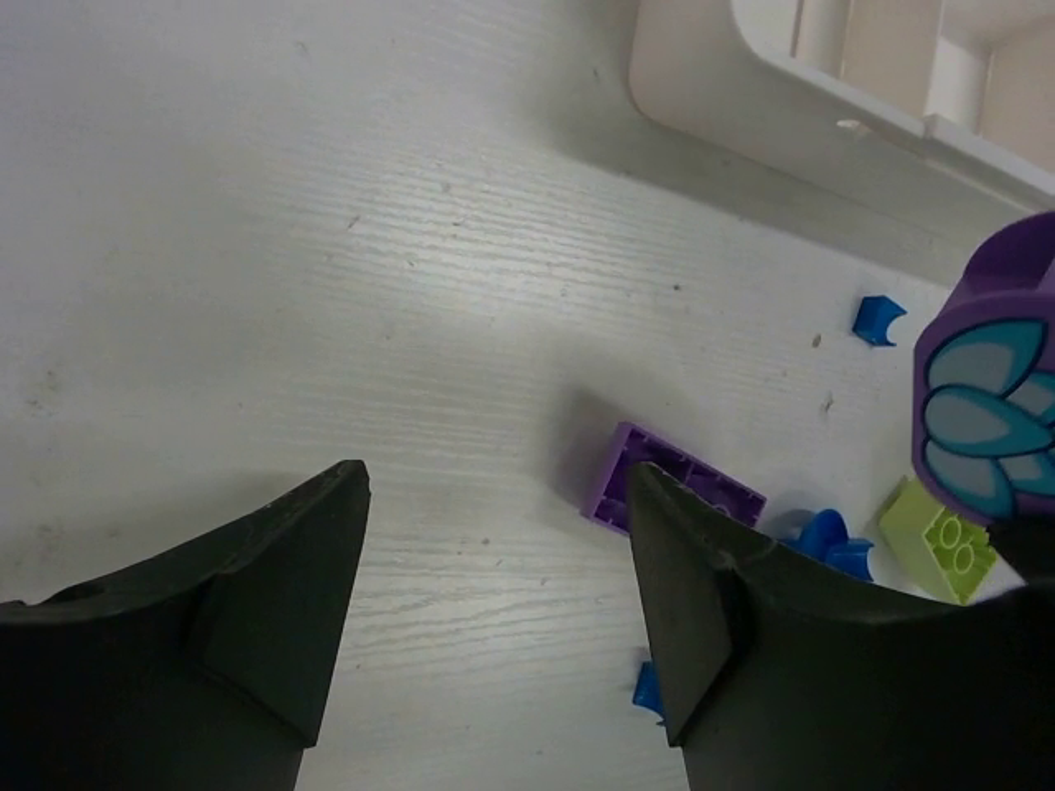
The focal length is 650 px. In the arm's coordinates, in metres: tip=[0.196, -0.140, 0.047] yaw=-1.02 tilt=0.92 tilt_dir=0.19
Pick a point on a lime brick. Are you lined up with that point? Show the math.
Lime brick: at (938, 534)
Where the gripper would land, going straight down: (447, 453)
Offset right in the picture: about 0.203 m
Offset up in the picture: about -0.045 m
Picture right, in the arm's axes = (cos(yaw), sin(yaw)) = (cos(-1.02), sin(-1.02)) = (0.523, -0.852)
Picture up, in the arm's axes = (-sin(yaw), cos(yaw)) = (0.852, 0.523)
Move = offset right * picture right + offset up * picture up = 0.203 * (0.523, -0.852) + (-0.045) * (0.852, 0.523) = (0.068, -0.196) m
New position = tip + move = (0.196, -0.140) + (0.068, -0.196) = (0.264, -0.336) m
Distance to move = sqrt(0.068^2 + (-0.196)^2) = 0.207 m
Lined up (within 0.02 m)? 0.207 >= 0.02, so no
